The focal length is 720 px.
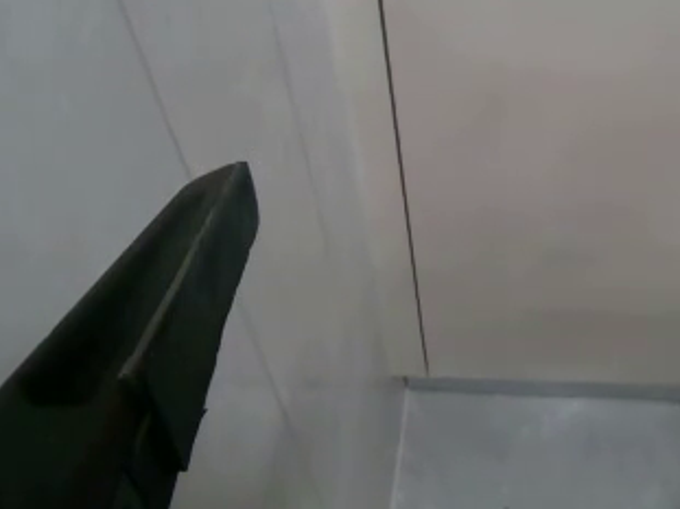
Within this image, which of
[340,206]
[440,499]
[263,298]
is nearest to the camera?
[263,298]

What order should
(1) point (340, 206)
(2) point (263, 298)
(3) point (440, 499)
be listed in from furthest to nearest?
(3) point (440, 499)
(1) point (340, 206)
(2) point (263, 298)

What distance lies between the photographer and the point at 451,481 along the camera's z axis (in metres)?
0.731

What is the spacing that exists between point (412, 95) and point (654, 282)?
0.306 m

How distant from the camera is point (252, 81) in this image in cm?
36.1

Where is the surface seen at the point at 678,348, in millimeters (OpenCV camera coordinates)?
(357, 101, 709)

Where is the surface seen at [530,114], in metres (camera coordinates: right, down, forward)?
(0.149, -0.110, 0.538)

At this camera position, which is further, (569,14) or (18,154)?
(569,14)

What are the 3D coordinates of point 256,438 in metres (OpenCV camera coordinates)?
(-0.039, 0.091, 0.375)

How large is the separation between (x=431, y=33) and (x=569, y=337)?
1.224 ft

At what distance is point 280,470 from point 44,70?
0.877ft

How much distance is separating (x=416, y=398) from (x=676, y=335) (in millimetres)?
290

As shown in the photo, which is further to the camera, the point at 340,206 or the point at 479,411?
the point at 479,411

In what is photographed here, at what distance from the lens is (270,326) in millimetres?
394

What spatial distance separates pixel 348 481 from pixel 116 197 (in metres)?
0.374

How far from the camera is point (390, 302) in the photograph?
722mm

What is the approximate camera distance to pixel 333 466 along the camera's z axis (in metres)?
0.514

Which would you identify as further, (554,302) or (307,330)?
(554,302)

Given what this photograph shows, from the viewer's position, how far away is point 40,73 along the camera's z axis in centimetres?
20.6

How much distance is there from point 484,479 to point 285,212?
44.1 cm

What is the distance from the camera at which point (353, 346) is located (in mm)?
590

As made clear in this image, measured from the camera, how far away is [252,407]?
368 mm

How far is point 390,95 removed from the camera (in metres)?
0.550
